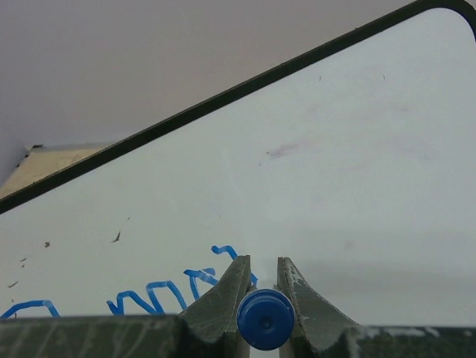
the blue marker physical width (inches)	0.5
Euclidean distance the whiteboard near <337, 168> to the blue marker near <264, 311> (inches)	3.6
